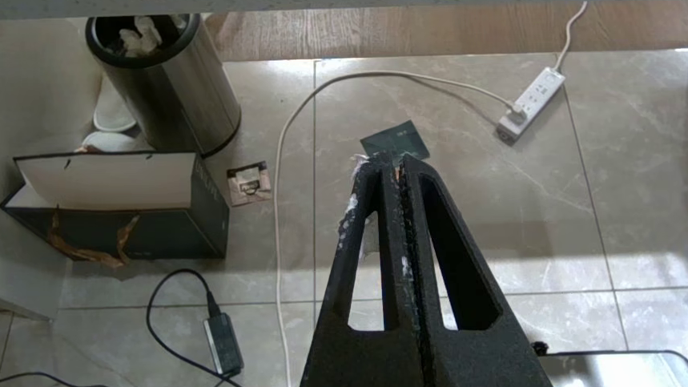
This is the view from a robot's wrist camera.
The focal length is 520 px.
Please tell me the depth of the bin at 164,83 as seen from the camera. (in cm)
99.0 cm.
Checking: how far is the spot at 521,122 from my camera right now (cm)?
118.7 cm.
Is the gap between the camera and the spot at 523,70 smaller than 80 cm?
No.
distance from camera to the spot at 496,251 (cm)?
108.7 cm.
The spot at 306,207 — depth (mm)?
1138 mm.
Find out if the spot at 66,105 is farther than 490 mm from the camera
Yes.
